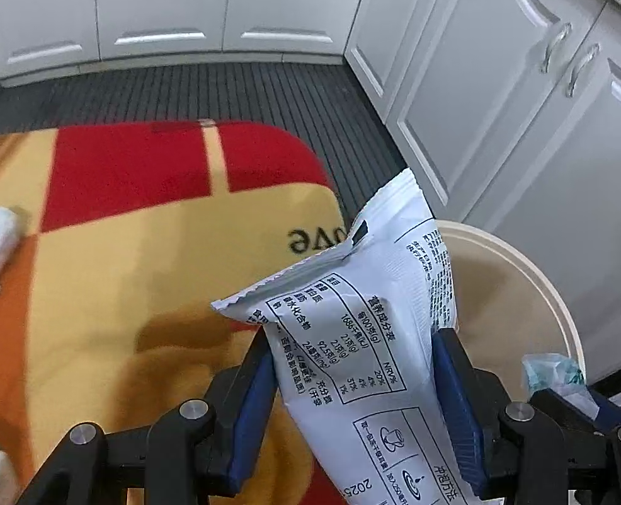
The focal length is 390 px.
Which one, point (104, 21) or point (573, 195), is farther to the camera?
point (104, 21)

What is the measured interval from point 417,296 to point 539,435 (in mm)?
57

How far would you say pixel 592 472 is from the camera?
0.182ft

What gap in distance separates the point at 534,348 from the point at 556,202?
32.7 cm

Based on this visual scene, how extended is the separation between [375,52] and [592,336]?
1041mm

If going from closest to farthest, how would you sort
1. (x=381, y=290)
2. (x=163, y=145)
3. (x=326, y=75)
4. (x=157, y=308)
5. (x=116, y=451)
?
(x=116, y=451)
(x=381, y=290)
(x=157, y=308)
(x=163, y=145)
(x=326, y=75)

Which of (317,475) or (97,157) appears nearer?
(317,475)

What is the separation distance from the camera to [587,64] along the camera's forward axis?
44.3 cm

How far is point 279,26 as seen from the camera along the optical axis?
121.3 cm

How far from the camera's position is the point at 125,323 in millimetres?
197

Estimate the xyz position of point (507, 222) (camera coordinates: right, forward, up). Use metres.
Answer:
(0.387, 0.696, 0.058)

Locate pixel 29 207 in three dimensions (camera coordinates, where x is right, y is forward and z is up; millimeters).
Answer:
(-203, 224, 31)

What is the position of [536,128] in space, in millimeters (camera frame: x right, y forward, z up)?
(399, 584, 224)

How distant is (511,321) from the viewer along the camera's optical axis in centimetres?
40.1

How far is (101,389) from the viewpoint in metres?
0.173

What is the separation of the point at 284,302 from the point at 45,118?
1.315 metres

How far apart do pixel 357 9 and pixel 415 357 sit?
1430mm

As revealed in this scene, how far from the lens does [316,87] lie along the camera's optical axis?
128.7 centimetres

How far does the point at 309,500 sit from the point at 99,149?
278mm

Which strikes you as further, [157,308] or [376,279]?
[157,308]

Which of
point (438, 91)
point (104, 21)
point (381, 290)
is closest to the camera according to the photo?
point (381, 290)

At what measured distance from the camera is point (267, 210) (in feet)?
0.845

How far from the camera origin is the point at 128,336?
0.634 ft
